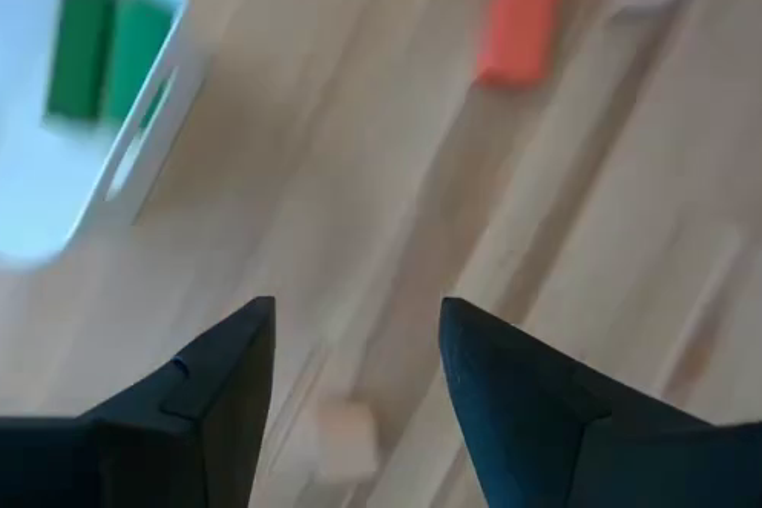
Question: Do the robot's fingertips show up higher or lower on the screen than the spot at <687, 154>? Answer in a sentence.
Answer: In the camera image, the robot's fingertips appear lower than the spot at <687, 154>.

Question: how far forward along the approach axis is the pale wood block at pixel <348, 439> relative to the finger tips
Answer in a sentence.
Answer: For the fingertips to be even with the pale wood block at pixel <348, 439>, the arm must advance 0.125m.

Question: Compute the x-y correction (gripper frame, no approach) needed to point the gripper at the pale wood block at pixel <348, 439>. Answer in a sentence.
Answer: It's 0.005m to the right and 0.145m down in the gripper's frame.

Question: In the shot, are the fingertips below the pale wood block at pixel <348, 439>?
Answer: No.

